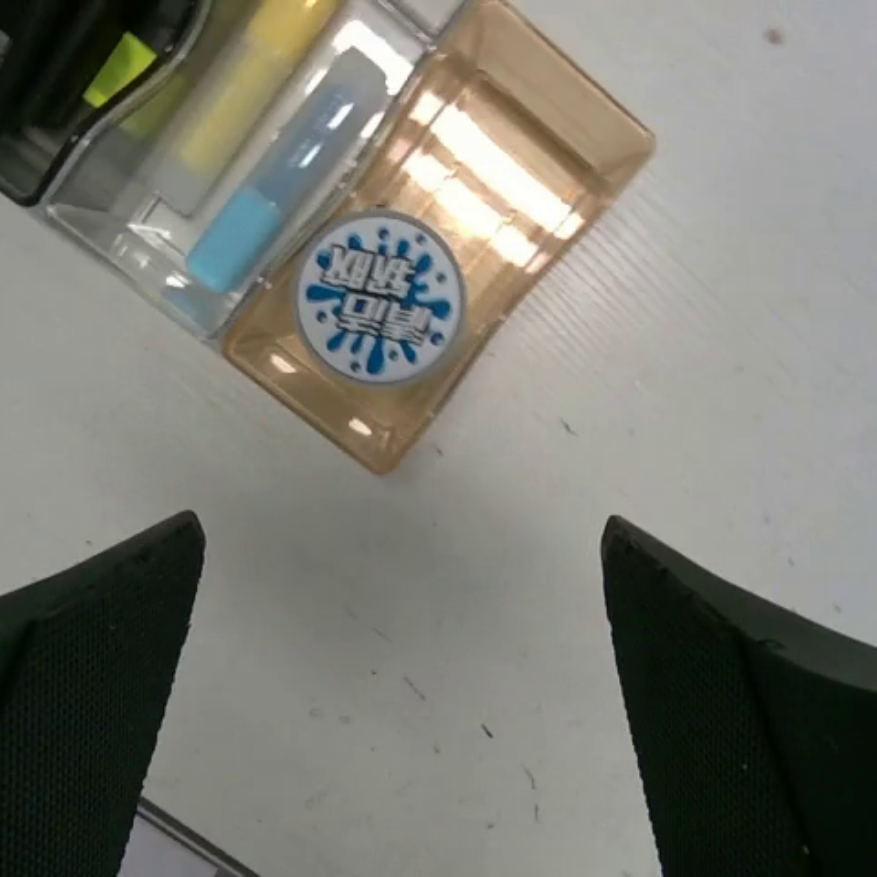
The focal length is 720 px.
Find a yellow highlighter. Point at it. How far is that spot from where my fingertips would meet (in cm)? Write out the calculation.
Where the fingertips would meet: pixel (399, 529), depth ≈ 14.9 cm
Yellow highlighter: pixel (253, 68), depth ≈ 29.0 cm
Forward = object depth - fingertip depth = 29.0 - 14.9 = 14.1 cm
Right of the fingertips ≈ -6.6 cm
Down from the fingertips ≈ -17.2 cm
Total distance = √(forward² + right² + down²) = √(14.1² + (-6.6)² + (-17.2)²) = 23.2 cm
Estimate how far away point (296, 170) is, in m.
0.301
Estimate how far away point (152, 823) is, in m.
0.385
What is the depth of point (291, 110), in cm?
30.8
